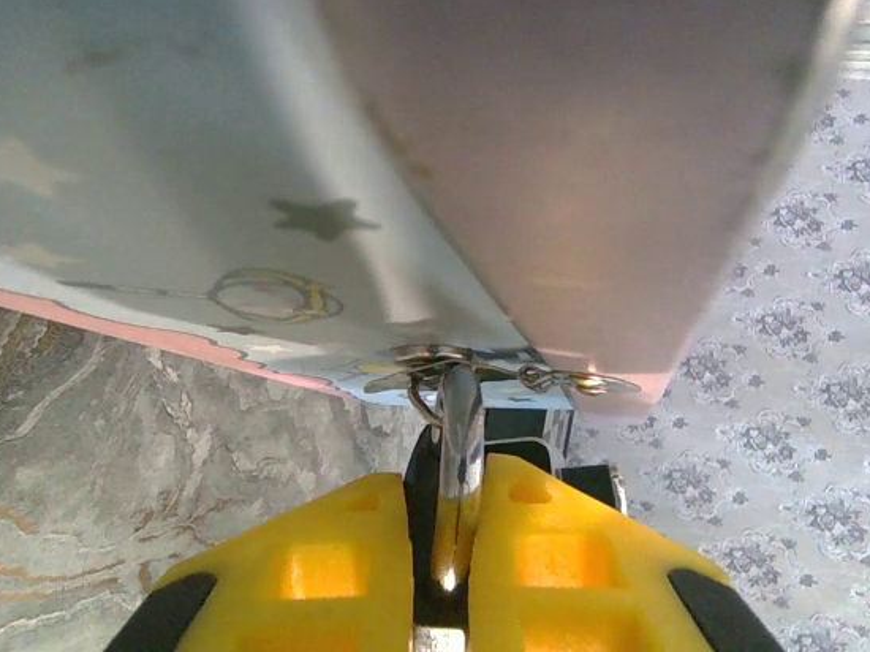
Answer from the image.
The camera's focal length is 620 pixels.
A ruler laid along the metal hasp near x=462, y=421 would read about 27 millimetres.
